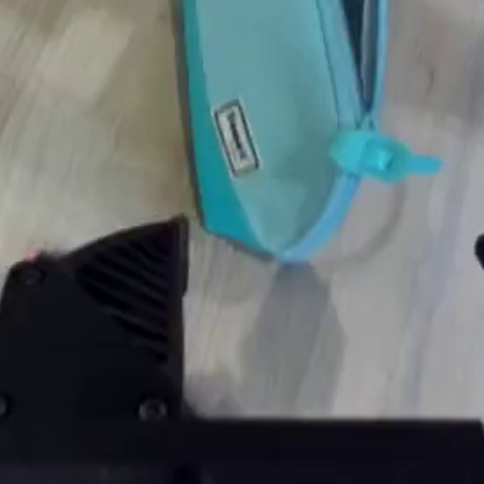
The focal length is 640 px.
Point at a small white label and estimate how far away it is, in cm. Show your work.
Position in the image: (237, 143)
Endpoints: (225, 105), (246, 172)
Size in the image = sqrt((246 - 225)^2 + (172 - 105)^2) = 70 px
True size ≈ 3.2 cm
Depth = focal length * true size / size in the image = 640 * 3.2 / 70 = 29.3 cm
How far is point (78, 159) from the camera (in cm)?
31.4
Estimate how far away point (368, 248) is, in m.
0.35
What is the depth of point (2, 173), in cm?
30.1
